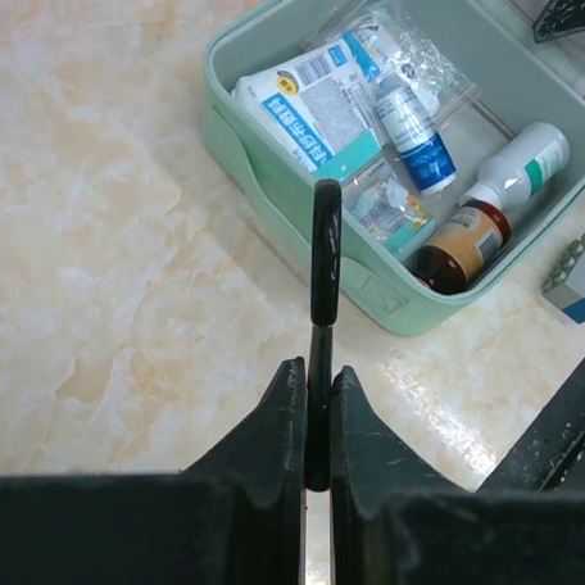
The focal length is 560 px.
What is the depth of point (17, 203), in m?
0.40
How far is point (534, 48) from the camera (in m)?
0.43
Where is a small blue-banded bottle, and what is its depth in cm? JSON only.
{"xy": [400, 109], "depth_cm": 42.0}
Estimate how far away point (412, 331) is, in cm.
41.0
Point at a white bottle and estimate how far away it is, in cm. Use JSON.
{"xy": [529, 161], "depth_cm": 42.9}
